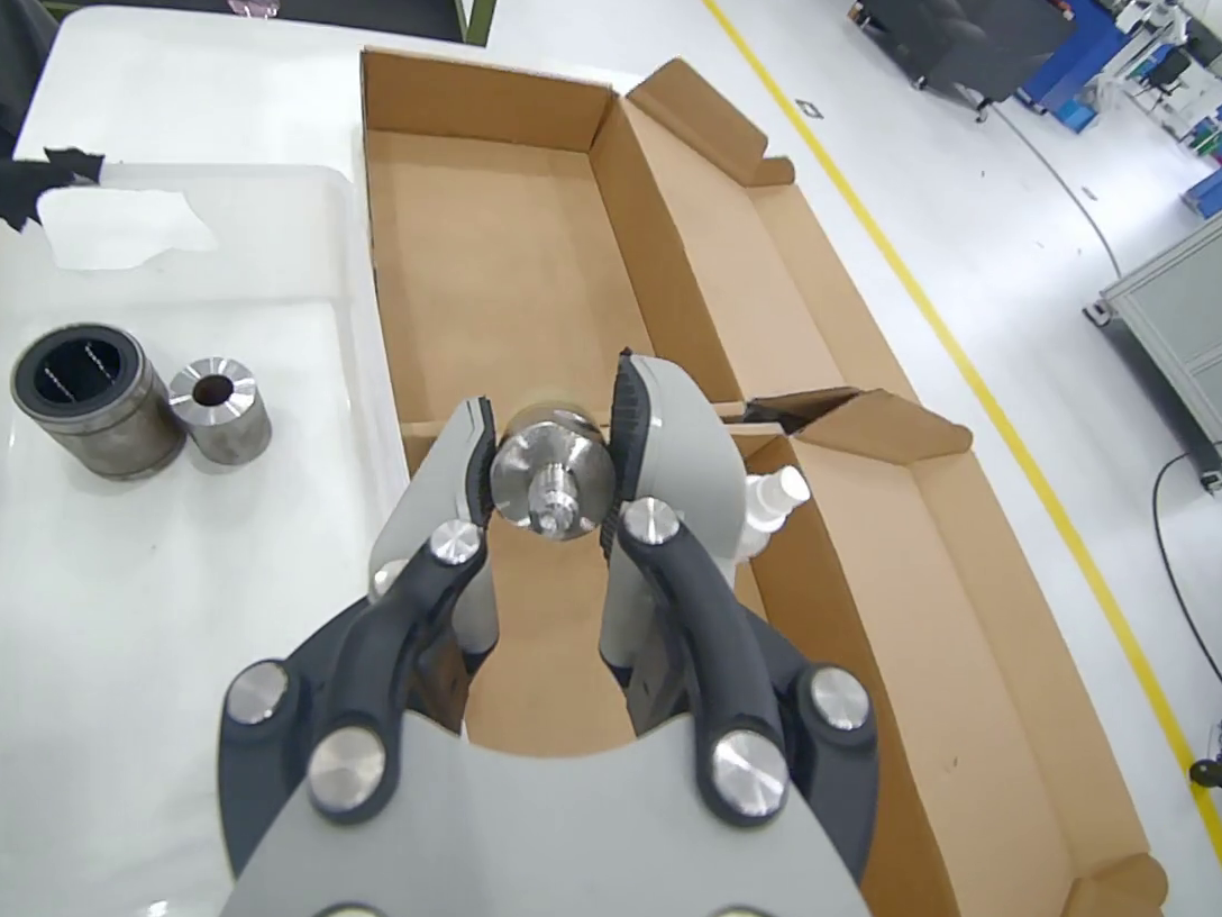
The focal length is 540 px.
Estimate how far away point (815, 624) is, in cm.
31.1
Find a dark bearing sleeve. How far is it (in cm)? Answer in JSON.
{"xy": [94, 401], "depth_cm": 22.6}
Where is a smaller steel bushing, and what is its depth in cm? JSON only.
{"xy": [225, 407], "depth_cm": 26.1}
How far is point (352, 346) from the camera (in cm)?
35.2
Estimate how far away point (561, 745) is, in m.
0.276
